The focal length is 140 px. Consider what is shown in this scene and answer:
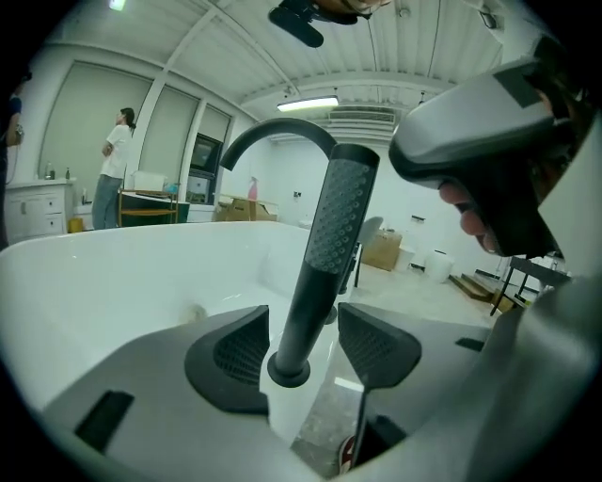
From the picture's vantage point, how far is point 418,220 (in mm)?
2341

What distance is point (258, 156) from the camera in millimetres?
3094

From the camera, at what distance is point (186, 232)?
529mm

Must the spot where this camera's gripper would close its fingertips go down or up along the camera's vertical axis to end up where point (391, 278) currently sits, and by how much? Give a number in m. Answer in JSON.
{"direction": "down", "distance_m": 0.504}

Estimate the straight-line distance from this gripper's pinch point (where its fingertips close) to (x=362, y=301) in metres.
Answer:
1.327

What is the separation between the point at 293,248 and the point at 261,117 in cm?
348.4

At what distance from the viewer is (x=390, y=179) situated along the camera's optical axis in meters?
2.480

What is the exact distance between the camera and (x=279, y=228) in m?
1.093

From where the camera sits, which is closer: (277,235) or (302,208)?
(277,235)

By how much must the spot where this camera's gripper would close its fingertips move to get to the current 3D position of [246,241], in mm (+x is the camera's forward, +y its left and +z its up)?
(762, 360, 44)

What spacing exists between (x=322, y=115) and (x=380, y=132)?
49.95 inches

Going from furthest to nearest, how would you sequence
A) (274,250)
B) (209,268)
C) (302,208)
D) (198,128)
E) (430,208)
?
(302,208)
(430,208)
(198,128)
(274,250)
(209,268)

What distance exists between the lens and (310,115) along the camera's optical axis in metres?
2.530

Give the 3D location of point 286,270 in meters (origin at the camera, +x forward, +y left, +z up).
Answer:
(1.012, 0.115, -0.222)

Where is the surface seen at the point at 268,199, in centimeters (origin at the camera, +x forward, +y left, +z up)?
(381.9, 93.7, 113.9)

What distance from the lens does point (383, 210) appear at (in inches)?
103.84

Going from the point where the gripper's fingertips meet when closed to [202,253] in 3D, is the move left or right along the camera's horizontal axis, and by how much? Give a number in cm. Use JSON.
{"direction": "left", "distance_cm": 49.3}

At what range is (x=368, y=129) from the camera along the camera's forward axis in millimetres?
2167

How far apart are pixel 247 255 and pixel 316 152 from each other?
3.222 metres

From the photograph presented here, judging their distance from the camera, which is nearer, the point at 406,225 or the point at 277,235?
the point at 277,235

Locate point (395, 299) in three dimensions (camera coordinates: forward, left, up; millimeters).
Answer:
(1302, -998, -642)

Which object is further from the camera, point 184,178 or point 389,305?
point 184,178

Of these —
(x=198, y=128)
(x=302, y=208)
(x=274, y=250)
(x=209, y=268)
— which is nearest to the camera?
(x=209, y=268)

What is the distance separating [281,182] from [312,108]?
192.3 cm

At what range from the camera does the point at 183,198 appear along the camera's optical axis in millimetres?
2032

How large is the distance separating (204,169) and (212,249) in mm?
2638

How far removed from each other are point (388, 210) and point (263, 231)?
8.586 feet
